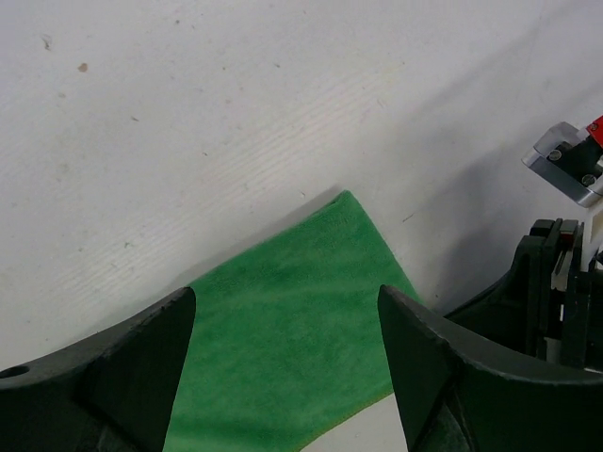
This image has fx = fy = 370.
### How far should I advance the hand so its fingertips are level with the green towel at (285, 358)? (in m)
0.028 meters

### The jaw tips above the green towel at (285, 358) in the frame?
Yes

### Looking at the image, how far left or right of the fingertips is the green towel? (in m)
Left by 0.008 meters

